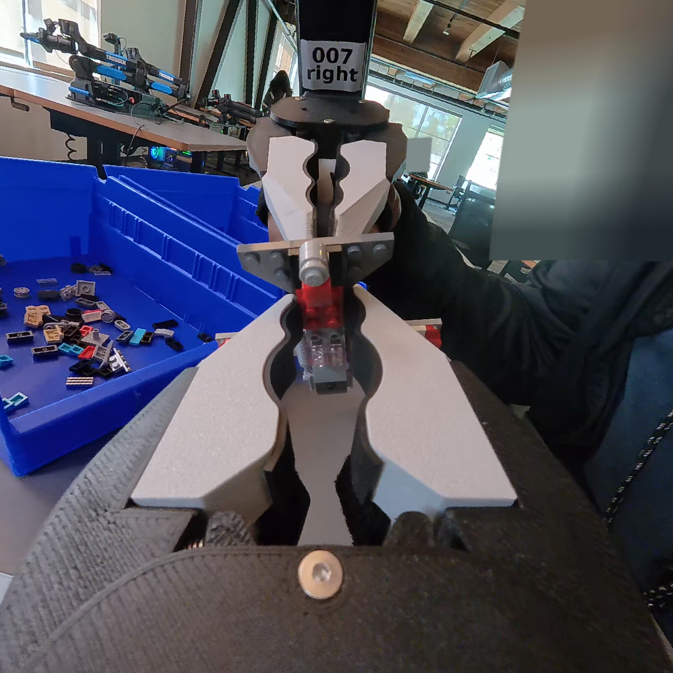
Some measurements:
Kindly provide the distance between the half-built model @ (x=322, y=319) and the spot at (x=100, y=521). Use cm. Format: JSON
Answer: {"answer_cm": 8.6}
Which is the closer of the two, the spot at (x=30, y=223) or the half-built model @ (x=322, y=319)? Format: JSON
Answer: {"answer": "half-built model @ (x=322, y=319)"}
Estimate how far from the lens the spot at (x=256, y=487) is. Use cm. Format: JSON
Answer: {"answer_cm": 7.0}
Tell me how far into the scene the spot at (x=411, y=455) sits, measured from the camera. Use cm. Format: JSON
Answer: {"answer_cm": 7.2}
How far into the scene is the spot at (x=126, y=329), counting from the camera in cm? Format: JSON
Answer: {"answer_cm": 32.4}
The spot at (x=411, y=455) from the spot at (x=126, y=329), distance in cm? Format: JSON
Answer: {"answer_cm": 32.7}
The spot at (x=397, y=589): more than 3.1 centimetres from the lens or not? Format: JSON
Answer: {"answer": true}
